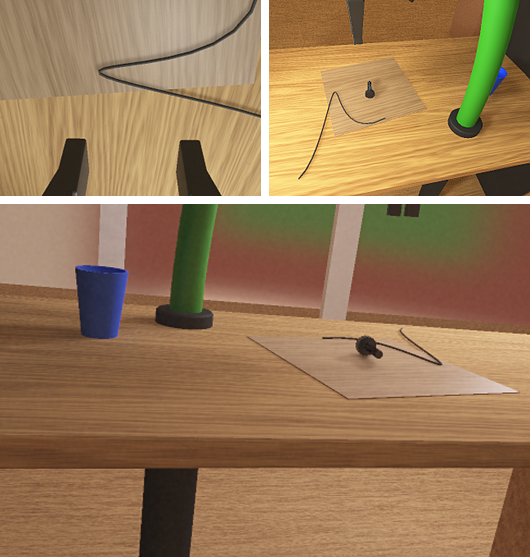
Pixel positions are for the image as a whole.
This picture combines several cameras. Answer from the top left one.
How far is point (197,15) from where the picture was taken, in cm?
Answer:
30.6 cm
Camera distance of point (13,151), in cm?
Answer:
42.3 cm
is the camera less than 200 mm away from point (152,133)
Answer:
no
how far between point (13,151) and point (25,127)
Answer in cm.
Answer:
4.8 cm
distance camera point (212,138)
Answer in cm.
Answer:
39.6 cm
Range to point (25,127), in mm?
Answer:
398 mm
